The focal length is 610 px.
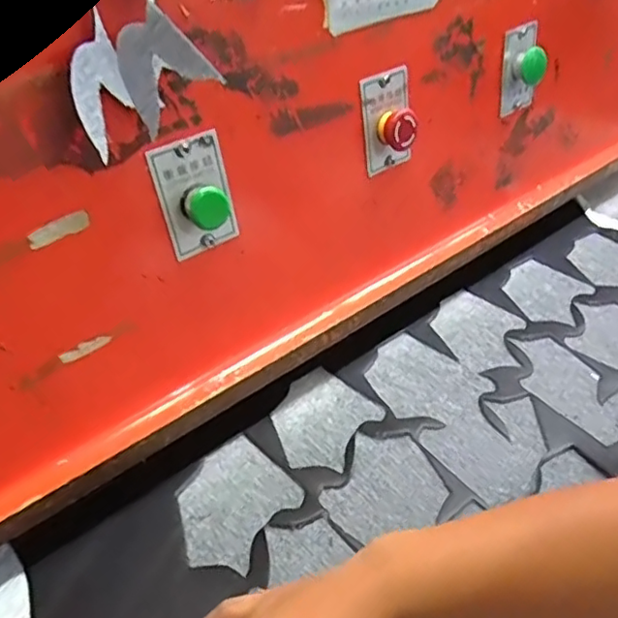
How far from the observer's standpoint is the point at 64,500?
1.636 ft

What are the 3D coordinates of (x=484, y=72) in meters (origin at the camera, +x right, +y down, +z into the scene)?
(0.188, -0.249, 0.649)

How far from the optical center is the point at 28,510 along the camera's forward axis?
0.486m

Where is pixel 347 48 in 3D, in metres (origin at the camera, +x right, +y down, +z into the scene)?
(0.034, -0.220, 0.533)

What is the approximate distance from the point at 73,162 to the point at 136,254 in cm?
8.0

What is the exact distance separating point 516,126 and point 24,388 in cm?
59.0

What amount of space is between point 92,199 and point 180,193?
6.6 cm

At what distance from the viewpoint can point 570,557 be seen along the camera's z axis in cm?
30.0

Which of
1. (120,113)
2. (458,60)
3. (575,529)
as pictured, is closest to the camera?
(575,529)

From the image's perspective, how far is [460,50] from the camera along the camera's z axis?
61.2 cm

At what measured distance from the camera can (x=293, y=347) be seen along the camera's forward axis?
0.604 meters

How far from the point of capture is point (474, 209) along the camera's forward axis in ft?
2.446

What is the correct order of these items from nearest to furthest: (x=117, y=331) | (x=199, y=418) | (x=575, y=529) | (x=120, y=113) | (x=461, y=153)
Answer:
(x=575, y=529) < (x=120, y=113) < (x=117, y=331) < (x=199, y=418) < (x=461, y=153)

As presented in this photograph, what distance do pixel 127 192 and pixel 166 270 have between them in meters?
0.072

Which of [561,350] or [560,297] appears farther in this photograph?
[560,297]

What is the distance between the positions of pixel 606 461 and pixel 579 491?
219 mm

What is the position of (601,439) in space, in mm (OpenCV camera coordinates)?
(275, 123, 544)

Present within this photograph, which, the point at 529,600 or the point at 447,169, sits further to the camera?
the point at 447,169

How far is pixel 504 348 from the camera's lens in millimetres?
664

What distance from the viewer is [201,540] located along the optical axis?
509mm

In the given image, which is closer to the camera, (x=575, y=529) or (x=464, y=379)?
(x=575, y=529)

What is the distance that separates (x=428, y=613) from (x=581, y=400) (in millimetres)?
341

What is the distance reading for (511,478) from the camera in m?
0.517
